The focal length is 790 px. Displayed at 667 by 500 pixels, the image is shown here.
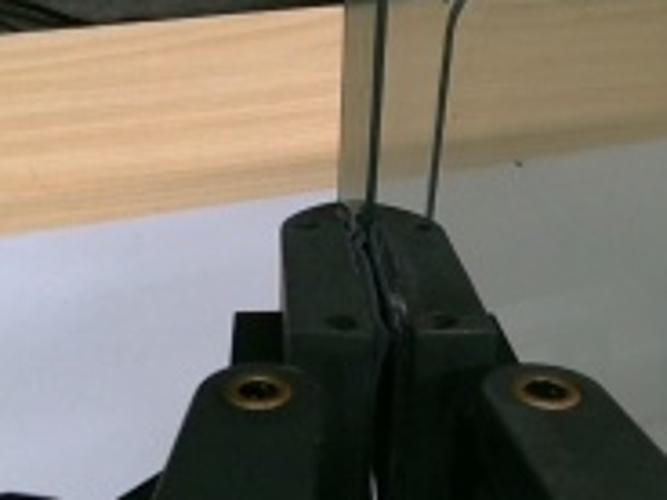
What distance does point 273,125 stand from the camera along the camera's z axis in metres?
0.286

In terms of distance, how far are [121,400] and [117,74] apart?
0.135 metres

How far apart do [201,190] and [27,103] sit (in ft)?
0.227

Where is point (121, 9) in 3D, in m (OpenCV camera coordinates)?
(-0.317, -0.359, 1.170)

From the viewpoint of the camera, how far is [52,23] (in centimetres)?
113.1

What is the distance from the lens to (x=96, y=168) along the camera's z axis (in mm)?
262

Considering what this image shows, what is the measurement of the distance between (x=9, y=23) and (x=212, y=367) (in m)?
1.065

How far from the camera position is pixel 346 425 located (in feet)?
0.253

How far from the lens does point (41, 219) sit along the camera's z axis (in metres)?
0.248

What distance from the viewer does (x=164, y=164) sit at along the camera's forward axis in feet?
0.880

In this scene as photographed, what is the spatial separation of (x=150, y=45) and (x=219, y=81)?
1.19 inches

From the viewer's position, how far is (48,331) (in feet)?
0.679

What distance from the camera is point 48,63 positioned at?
0.926ft

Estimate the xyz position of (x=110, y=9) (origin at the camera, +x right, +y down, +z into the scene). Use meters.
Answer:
(-0.332, -0.358, 1.166)

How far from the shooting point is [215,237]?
0.760 ft

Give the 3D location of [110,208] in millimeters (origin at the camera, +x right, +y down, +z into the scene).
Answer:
(-73, -14, 255)
